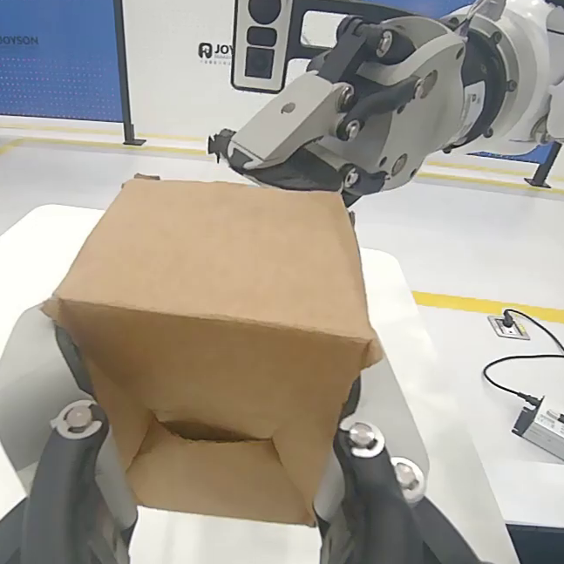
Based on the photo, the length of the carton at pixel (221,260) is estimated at eleven centimetres.
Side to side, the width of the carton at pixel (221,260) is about eight centimetres.
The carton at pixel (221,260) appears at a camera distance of eleven centimetres.
